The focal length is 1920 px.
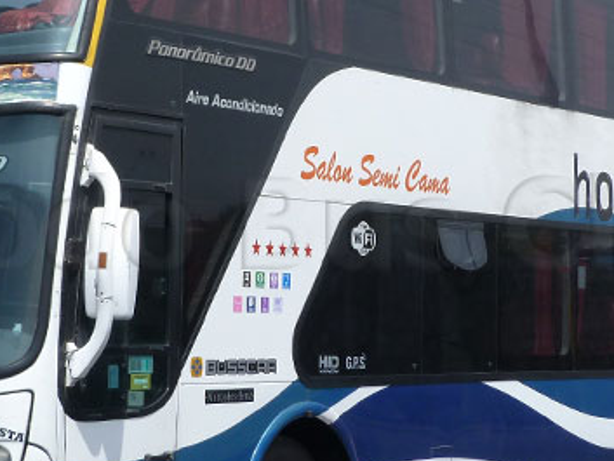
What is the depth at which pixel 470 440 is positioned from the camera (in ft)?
39.4

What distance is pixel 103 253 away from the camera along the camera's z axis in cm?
862

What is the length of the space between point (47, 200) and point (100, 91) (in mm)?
626

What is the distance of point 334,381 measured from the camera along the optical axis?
10.8 meters

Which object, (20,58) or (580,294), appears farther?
(580,294)

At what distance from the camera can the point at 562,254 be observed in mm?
13215

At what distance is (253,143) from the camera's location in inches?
399

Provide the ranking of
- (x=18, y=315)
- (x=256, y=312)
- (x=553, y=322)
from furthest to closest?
(x=553, y=322) → (x=256, y=312) → (x=18, y=315)

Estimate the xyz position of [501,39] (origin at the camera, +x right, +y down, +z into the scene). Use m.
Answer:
(1.27, -1.24, 12.52)

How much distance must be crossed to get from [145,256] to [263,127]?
4.03 feet

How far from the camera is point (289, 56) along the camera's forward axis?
10.5 m

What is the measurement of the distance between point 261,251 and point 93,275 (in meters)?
1.70

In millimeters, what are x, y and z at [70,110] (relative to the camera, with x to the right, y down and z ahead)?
(-1084, -550, 8790)

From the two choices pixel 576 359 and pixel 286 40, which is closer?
pixel 286 40

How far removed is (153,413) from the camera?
9.27 metres

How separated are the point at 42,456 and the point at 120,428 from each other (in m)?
0.59

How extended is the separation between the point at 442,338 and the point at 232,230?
2329 millimetres

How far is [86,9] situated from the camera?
8.99 meters

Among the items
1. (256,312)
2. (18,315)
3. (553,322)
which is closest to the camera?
(18,315)

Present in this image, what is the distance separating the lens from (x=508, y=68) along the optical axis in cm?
1256

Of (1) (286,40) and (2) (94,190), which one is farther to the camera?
(1) (286,40)

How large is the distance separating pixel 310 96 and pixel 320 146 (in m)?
0.29

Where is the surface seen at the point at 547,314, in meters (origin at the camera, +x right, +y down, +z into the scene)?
(1.61, 0.56, 12.97)
